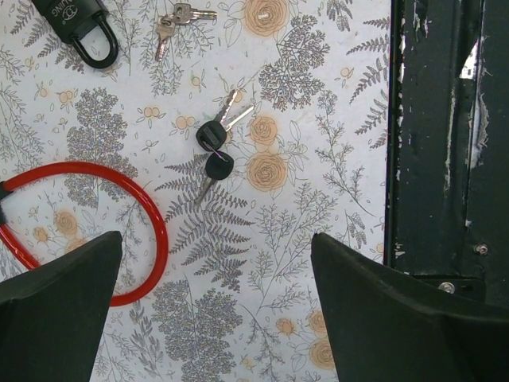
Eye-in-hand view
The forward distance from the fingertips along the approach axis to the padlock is 24 centimeters.
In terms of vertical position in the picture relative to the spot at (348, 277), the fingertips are further up.
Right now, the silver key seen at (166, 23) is 26 centimeters from the gripper tips.
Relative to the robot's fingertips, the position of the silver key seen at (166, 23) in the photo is higher.
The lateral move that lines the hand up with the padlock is 14 centimeters to the left.
